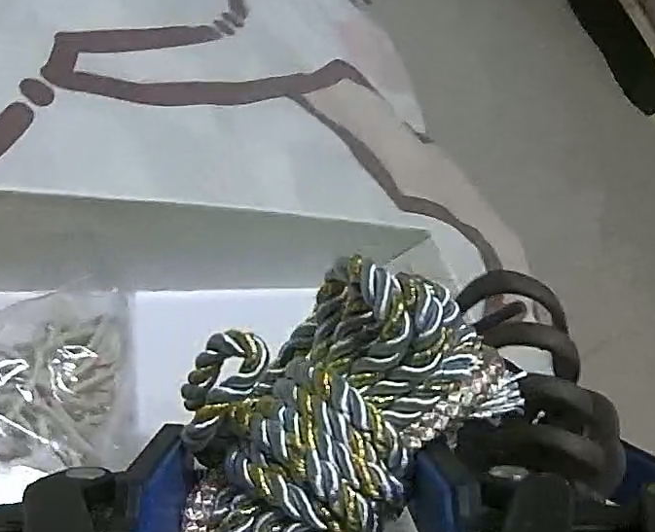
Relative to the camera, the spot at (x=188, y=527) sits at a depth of 122 millimetres.
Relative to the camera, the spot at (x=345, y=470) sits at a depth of 123 millimetres.
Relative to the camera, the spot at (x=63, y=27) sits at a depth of 274 millimetres.
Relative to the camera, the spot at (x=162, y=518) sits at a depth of 109 millimetres.
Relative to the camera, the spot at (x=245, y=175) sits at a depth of 310 millimetres.
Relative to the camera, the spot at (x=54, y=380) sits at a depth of 162 millimetres.
